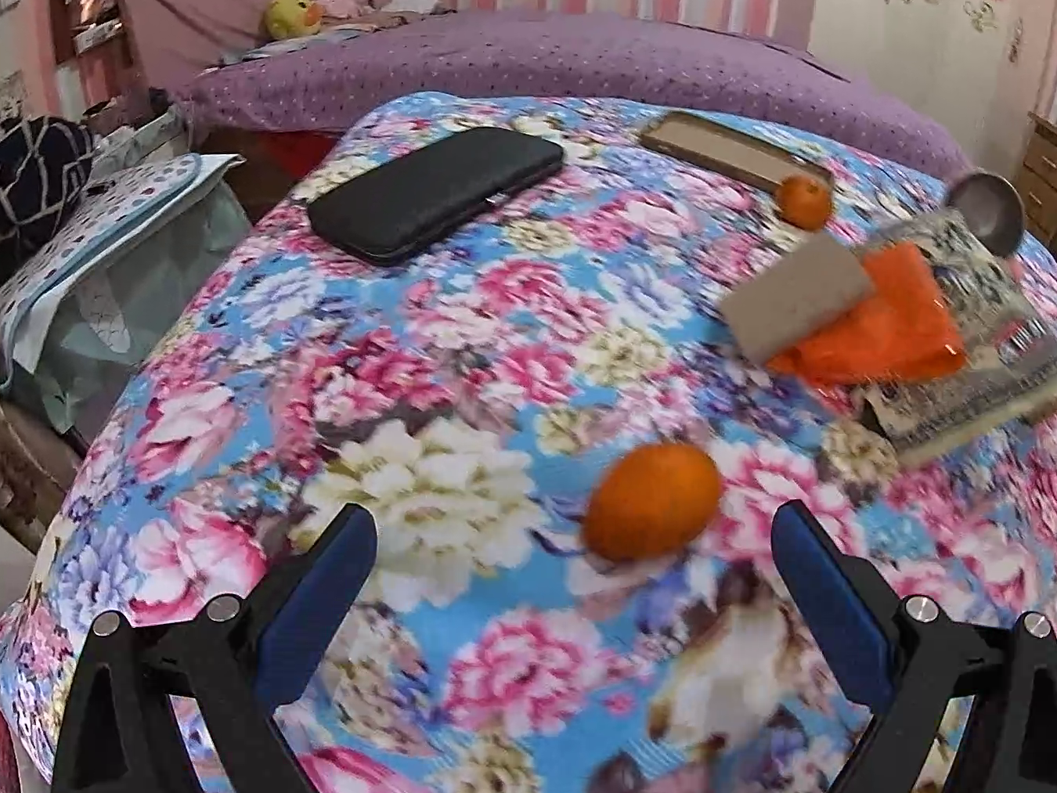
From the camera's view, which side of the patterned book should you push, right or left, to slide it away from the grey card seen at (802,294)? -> left
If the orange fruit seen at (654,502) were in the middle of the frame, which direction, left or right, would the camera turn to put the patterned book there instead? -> right
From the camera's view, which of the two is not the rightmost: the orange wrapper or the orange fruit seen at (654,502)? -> the orange fruit
